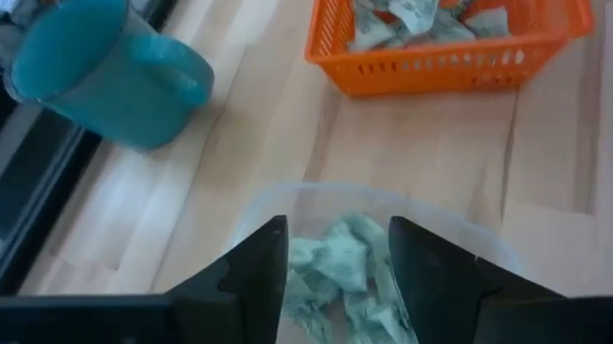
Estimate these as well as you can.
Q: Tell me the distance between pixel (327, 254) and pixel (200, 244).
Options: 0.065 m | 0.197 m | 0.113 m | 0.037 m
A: 0.113 m
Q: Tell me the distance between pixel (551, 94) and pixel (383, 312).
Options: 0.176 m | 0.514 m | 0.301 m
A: 0.176 m
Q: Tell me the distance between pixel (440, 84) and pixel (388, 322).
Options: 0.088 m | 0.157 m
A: 0.157 m
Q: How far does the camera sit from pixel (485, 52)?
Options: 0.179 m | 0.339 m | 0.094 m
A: 0.179 m
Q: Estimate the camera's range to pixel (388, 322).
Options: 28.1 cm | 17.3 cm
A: 17.3 cm
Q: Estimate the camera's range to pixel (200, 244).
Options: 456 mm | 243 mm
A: 243 mm
